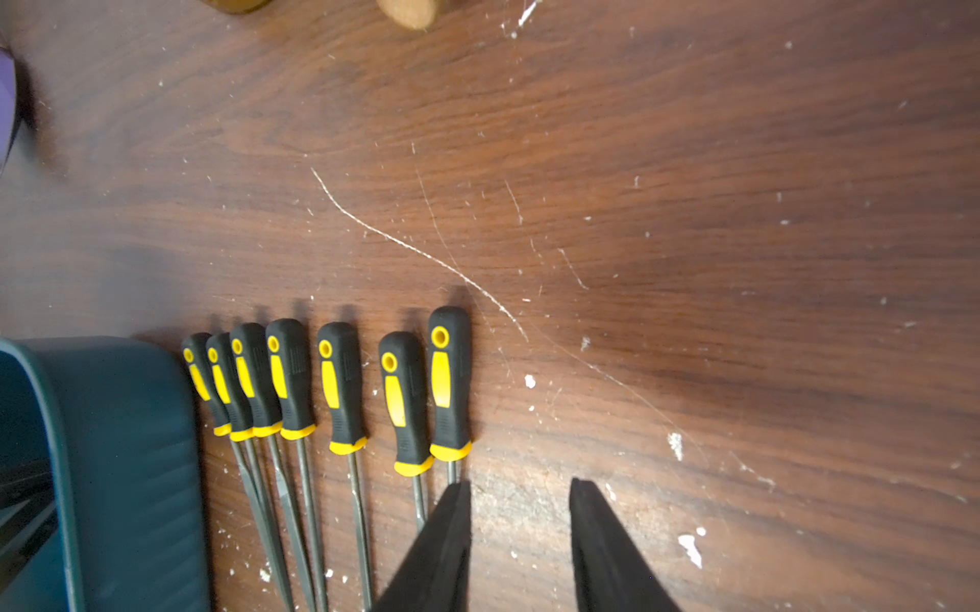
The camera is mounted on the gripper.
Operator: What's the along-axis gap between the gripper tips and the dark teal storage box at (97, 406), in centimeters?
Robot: Looks like 10 cm.
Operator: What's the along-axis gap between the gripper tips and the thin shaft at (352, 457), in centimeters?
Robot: Looks like 7 cm.
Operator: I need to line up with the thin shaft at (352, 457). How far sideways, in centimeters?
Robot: Maybe 8 cm left.
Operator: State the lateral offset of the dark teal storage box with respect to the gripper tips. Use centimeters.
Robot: 25 cm left to line up with the dark teal storage box.
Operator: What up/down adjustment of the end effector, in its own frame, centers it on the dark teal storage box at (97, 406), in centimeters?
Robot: The up/down move of the end effector in its own frame that lines it up with the dark teal storage box at (97, 406) is 5 cm down.
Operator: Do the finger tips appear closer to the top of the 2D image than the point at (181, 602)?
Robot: Yes.
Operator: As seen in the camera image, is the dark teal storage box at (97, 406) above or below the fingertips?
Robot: The dark teal storage box at (97, 406) appears above the fingertips in the camera image.
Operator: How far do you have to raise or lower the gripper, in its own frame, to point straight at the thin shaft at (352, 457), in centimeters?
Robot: For the arm to point straight at the thin shaft at (352, 457), its up/down shift in the end effector's frame is 6 cm down.
